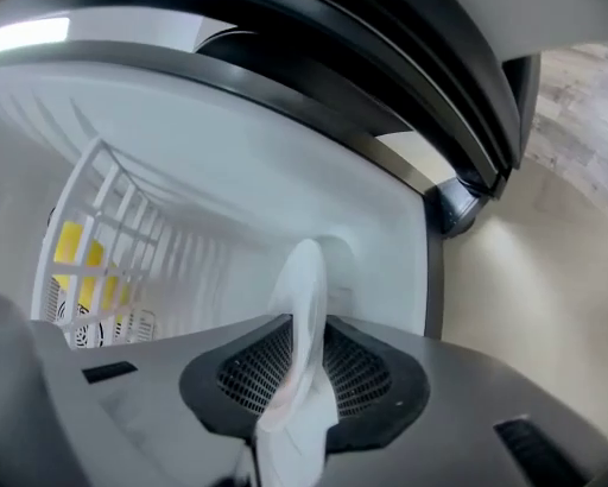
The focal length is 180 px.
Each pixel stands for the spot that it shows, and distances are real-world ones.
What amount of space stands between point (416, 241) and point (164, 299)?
0.859 ft

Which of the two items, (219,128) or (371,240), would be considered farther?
(371,240)

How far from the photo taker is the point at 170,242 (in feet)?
0.65

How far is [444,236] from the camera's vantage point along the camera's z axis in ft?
0.32

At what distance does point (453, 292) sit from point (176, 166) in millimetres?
182

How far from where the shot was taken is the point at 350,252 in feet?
0.34

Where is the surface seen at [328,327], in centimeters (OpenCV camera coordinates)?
(1.4, 4.8, 9.9)

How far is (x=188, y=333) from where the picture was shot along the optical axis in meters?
0.19

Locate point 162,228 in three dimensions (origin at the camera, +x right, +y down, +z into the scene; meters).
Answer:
(-0.165, -0.015, 0.176)

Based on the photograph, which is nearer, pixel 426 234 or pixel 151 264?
pixel 426 234

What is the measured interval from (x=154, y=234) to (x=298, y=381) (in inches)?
7.74

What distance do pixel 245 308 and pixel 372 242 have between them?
193 mm

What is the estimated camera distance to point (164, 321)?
0.18m

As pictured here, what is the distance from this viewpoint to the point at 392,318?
77 mm

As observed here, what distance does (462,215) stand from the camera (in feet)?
0.28

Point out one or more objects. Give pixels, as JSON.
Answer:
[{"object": "white plate", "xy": [305, 298]}]

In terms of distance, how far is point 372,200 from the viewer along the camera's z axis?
0.09 meters

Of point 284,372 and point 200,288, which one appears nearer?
point 284,372
